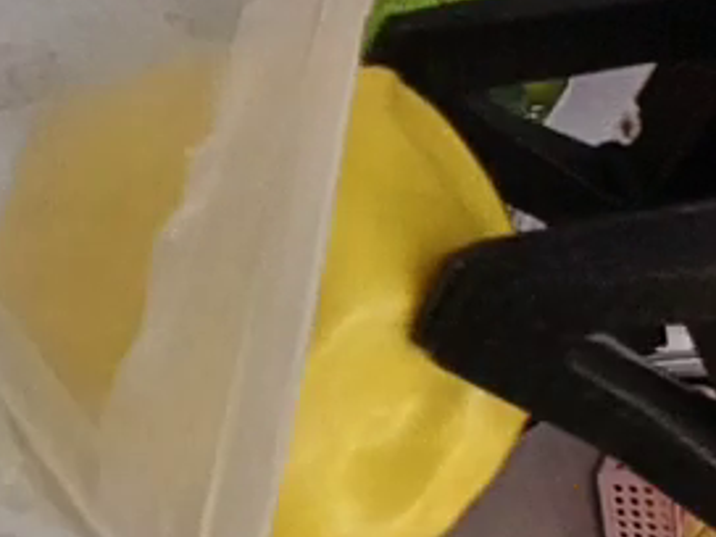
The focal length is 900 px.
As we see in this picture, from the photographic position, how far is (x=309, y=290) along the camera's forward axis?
87 millimetres

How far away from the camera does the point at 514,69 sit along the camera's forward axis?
0.116 m

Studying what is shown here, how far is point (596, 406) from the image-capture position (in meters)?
0.099

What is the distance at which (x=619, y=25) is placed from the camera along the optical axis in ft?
0.374

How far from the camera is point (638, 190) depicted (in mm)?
151

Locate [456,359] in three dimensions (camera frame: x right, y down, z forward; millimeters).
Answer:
(10, 9, 92)

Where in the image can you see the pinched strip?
(275,351)

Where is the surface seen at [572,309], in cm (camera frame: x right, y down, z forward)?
(2.1, 0.4, 8.6)

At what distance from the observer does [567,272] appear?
0.085 metres

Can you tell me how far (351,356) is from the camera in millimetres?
90

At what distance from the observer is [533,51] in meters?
0.114
